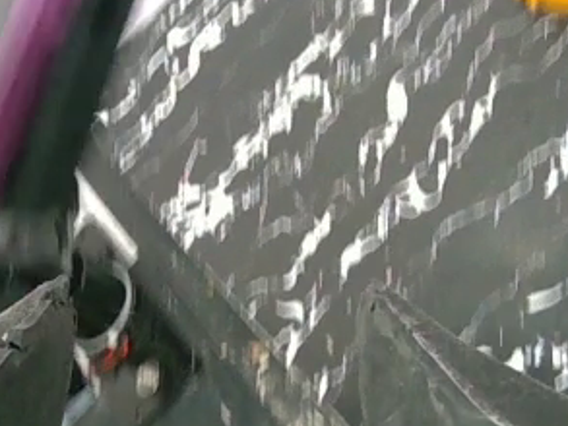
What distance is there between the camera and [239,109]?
602 millimetres

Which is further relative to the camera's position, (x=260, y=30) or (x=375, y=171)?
(x=260, y=30)

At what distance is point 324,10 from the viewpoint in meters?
0.60

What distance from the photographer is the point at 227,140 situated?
592mm

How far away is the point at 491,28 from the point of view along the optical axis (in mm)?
506

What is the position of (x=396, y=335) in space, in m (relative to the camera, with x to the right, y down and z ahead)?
(0.017, 0.018, 0.116)

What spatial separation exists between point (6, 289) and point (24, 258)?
0.084 feet

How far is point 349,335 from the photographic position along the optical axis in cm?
45.7

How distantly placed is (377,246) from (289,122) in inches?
5.34

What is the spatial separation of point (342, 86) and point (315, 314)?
0.17 metres

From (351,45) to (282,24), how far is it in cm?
8.1

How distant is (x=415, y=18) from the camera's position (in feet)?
1.79

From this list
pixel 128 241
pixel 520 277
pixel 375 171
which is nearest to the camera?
pixel 520 277

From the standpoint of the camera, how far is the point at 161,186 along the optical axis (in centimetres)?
60.8

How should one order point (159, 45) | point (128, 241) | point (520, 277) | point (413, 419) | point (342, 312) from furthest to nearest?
point (159, 45), point (128, 241), point (342, 312), point (520, 277), point (413, 419)

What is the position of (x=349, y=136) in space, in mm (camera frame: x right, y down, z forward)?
(44, -53, 528)

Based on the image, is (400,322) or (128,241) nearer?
(400,322)

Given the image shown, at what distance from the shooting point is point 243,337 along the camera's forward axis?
1.643ft

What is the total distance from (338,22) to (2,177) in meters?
0.48

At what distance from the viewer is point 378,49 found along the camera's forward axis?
55.1 cm

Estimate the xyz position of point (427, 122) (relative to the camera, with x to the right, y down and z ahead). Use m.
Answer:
(0.092, -0.058, 0.498)

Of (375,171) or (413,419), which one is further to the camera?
(375,171)

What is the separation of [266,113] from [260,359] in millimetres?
195
